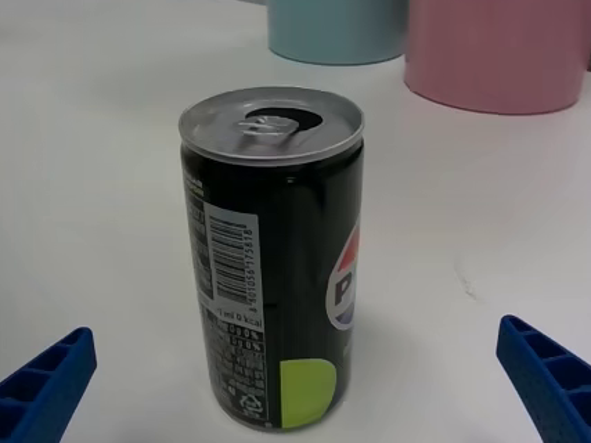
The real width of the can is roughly 5.0 cm.
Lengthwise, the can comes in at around 11.3 cm.
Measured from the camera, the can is 14.6 cm away.
